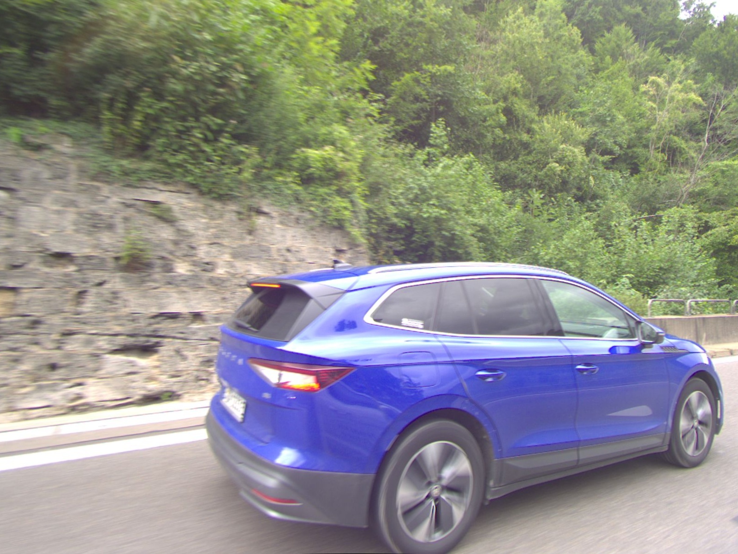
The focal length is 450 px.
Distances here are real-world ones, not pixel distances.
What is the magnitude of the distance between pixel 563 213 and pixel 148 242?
852 inches

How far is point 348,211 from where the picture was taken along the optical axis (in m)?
7.81

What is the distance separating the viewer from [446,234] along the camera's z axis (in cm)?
1066

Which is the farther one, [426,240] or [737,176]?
[737,176]

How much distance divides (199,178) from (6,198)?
2289 millimetres

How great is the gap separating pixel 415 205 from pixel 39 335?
7183 mm

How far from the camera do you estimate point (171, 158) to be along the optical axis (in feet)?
21.1

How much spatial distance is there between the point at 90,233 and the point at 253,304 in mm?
4576

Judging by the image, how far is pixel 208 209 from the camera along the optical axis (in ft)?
21.5

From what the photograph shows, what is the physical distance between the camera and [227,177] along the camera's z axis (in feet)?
22.6

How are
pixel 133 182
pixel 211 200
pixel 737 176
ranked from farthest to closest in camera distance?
pixel 737 176 > pixel 211 200 > pixel 133 182

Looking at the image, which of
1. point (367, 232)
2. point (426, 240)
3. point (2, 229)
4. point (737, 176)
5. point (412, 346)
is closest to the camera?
point (412, 346)

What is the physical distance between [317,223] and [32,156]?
3.88 meters

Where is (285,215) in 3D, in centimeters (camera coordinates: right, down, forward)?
(-133, -94, 720)

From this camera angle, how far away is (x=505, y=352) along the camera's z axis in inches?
113

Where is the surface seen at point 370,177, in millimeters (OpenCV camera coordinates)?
(35, -1811, 8638)

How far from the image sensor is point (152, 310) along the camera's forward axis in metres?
1.99

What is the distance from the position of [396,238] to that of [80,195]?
6115 mm

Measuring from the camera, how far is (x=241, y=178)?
23.0 feet

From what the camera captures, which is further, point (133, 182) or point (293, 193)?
point (293, 193)

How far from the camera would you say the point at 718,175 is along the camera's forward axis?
126ft

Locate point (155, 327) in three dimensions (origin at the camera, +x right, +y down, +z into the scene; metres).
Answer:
(-0.91, 0.21, 1.91)

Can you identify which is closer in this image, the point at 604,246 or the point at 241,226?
the point at 241,226
